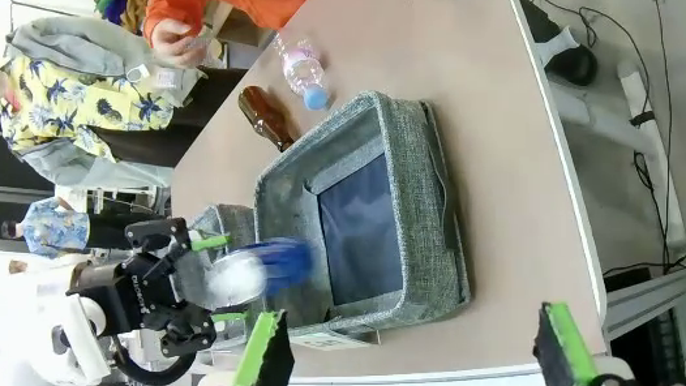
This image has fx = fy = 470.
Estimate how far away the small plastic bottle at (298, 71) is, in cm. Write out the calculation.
True span ~ 5.6 cm
Edge pixels: (284, 76), (320, 64)
Span in the image = sqrt((320 - 284)**2 + (76 - 64)**2) = 38 px
Depth = focal length * true span / span in the image = 470 * 5.6 / 38 = 69.3 cm
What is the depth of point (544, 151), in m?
0.396
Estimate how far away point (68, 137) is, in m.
1.205
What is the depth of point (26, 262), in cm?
398.0
